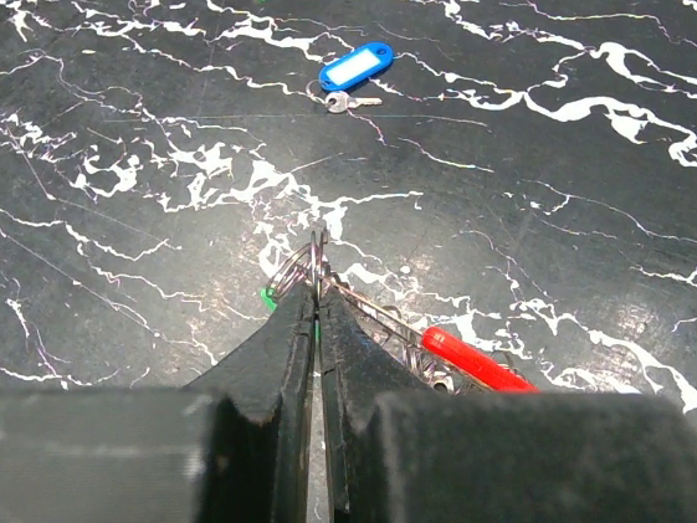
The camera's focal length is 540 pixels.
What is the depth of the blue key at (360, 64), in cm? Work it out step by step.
Physical size ≈ 4.9 cm
Endpoints: (320, 86), (391, 48)
Size in the image = √((391 - 320)² + (86 - 48)²) = 81 px
Distance from the camera = focal length × physical size / size in the image = 540 × 4.9 / 81 = 32.7 cm
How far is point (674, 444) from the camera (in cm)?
3.1
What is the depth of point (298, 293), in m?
0.131
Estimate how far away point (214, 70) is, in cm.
34.2
